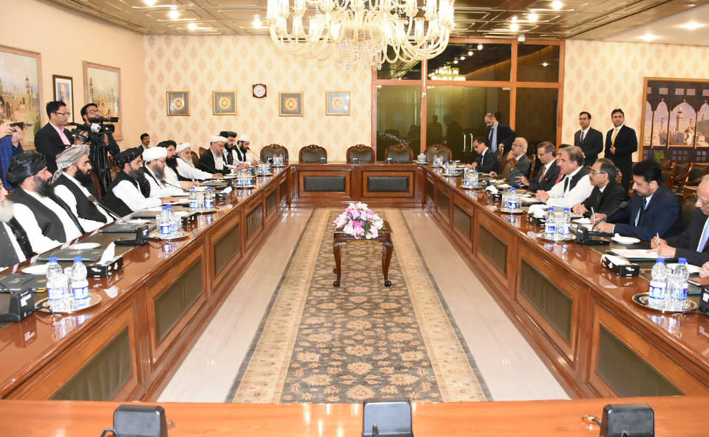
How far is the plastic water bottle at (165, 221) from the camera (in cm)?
369.1
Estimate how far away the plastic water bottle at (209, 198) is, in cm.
491.8
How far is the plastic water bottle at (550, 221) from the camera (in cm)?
374.4
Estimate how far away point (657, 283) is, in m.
2.352
